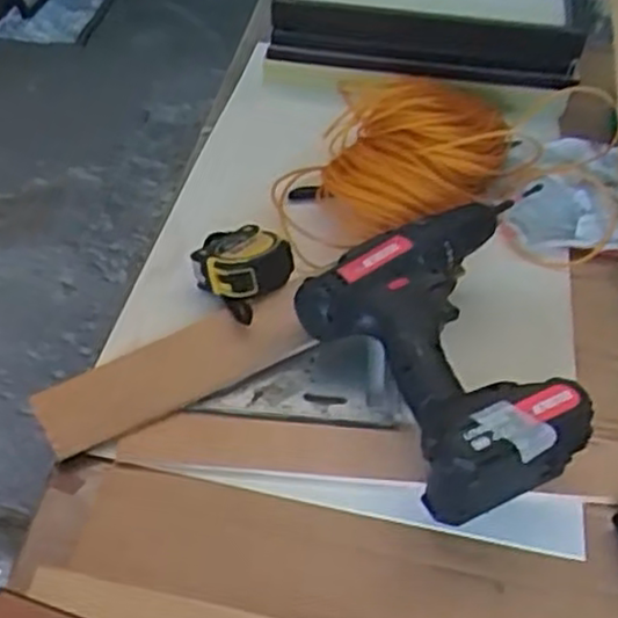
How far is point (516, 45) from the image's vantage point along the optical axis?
0.947 metres

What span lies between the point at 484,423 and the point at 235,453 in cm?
16.8

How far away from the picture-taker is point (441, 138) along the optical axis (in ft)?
2.582

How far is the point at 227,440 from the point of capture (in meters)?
0.602

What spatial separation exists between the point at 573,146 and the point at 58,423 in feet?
1.863

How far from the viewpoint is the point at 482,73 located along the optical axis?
3.081 feet

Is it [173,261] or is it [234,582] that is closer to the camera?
[234,582]

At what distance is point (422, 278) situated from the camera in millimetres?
644

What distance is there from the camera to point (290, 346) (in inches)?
25.67

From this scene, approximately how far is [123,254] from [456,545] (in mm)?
1396

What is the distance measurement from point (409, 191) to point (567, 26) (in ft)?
1.110

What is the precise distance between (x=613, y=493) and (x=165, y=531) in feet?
0.976

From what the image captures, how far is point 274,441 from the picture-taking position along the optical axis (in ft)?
1.988

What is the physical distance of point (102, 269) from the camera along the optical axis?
181.7 centimetres

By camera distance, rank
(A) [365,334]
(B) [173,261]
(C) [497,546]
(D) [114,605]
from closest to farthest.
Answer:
(D) [114,605], (C) [497,546], (A) [365,334], (B) [173,261]

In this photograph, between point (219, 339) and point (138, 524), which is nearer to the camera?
point (138, 524)

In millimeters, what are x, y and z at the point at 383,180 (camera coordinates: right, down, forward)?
(65, -113, 765)

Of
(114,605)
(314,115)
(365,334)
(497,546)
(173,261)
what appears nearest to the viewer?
(114,605)

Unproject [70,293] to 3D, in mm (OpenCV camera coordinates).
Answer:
(-503, -31, 1799)

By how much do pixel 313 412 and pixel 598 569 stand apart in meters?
0.205

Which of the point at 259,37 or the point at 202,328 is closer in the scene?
the point at 202,328

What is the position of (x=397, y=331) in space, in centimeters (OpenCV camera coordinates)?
(6.2, 1.5, 63.0)

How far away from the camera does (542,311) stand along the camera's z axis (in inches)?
29.10
